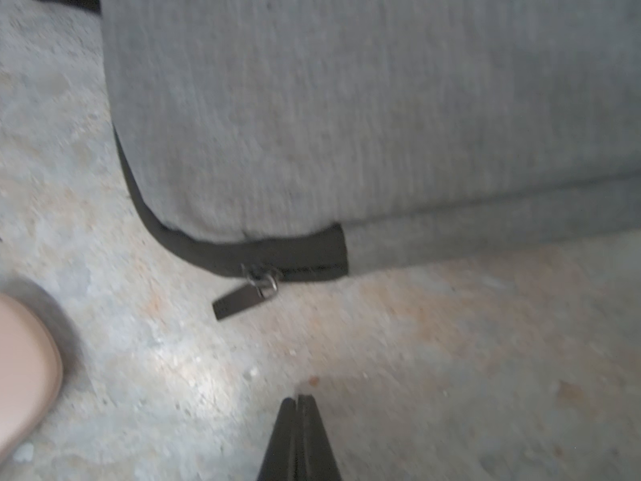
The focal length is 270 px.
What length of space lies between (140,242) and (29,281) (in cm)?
5.1

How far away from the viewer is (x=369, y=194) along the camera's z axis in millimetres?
90

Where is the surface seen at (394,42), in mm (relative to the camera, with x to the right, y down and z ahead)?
(24, -60, 92)

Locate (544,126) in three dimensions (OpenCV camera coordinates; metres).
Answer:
(0.069, -0.033, 0.090)

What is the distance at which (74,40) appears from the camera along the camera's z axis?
12.0 cm

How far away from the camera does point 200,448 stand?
0.097m

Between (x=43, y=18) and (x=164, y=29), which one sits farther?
(x=43, y=18)

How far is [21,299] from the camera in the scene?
0.104m

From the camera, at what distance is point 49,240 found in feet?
0.351

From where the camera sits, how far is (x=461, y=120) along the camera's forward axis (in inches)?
3.56

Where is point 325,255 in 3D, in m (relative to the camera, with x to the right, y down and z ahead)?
(0.001, 0.005, 0.093)

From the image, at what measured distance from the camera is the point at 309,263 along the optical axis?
93 mm

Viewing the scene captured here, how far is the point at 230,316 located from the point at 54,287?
77mm

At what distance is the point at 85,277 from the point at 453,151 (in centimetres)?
14.7

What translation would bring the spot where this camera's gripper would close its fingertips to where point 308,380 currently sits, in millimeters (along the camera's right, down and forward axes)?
(2, -4, 6)

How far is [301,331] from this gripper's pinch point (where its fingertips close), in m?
0.022

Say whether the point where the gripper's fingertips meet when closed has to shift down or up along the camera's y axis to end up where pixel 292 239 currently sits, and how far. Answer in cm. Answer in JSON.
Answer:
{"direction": "up", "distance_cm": 5.3}

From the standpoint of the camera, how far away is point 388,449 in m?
0.098

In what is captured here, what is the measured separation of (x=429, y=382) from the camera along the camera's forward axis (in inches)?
3.97

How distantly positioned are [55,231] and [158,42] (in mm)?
85

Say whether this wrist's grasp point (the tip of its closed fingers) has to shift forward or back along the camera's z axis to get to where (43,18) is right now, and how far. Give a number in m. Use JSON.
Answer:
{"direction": "forward", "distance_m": 0.028}

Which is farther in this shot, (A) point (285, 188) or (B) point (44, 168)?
(B) point (44, 168)

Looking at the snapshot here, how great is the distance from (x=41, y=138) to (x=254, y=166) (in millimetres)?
108

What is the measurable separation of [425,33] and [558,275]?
3.67 inches
